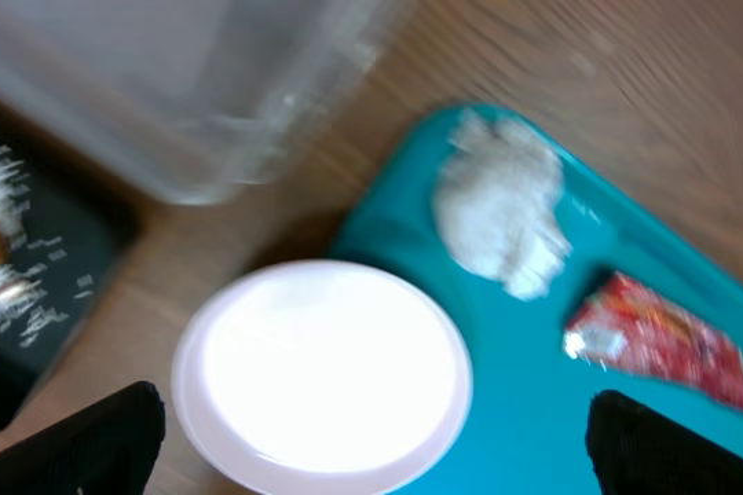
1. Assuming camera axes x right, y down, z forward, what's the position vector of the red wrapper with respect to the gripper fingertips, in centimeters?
(16.3, 1.9, 18.8)
